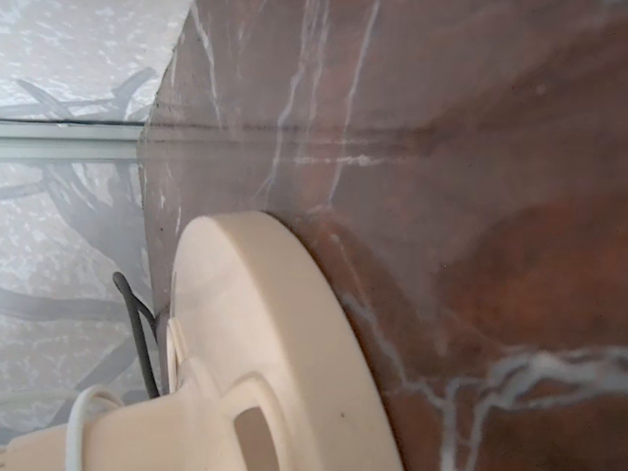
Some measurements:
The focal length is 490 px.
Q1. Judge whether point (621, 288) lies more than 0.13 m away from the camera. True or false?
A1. false

